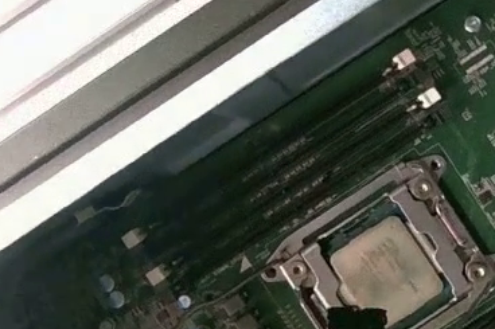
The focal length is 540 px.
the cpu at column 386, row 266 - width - 4.2 centimetres
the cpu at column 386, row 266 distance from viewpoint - 24.6 centimetres
